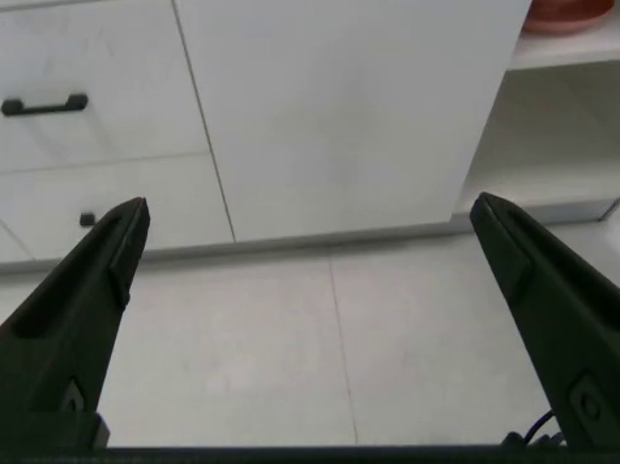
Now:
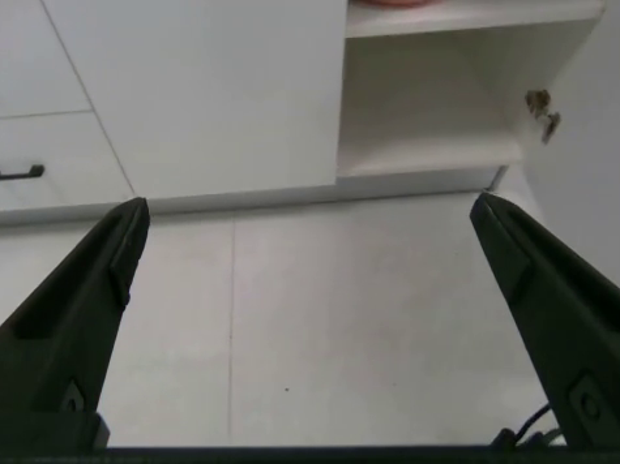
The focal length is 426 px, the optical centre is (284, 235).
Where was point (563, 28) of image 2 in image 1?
out of view
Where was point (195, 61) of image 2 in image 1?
[349, 103]
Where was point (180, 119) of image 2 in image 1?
[313, 161]
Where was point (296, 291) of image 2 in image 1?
[414, 337]
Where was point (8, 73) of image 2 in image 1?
[133, 117]
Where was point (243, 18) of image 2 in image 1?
[418, 58]
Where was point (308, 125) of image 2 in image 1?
[446, 165]
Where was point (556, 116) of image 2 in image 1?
out of view
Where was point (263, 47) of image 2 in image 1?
[428, 88]
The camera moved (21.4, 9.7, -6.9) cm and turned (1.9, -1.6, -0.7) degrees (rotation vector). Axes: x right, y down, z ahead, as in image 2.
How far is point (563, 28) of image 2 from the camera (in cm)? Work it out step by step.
Match in image 1: out of view, so can't triangulate
Depth by eye ≈ 64.6 cm
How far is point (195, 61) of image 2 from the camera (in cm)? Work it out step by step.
Match in image 1: (349, 103)
Lens distortion: small
With the camera's turn undone = (349, 103) rotated by (-1.9, 1.6, 0.7) degrees = (362, 119)
Disparity in x = 362 − 195 = 167 px
Pixels from centre = 362 − 284 = 78 px
Depth = (focal length × move right − pixels from centre × move ahead) / disparity = (426 × 21.4 − 78 × (-6.9)) / 167 = (9116.4 − (-538.2)) / 167 = 9654.6 / 167 = 57.8 cm
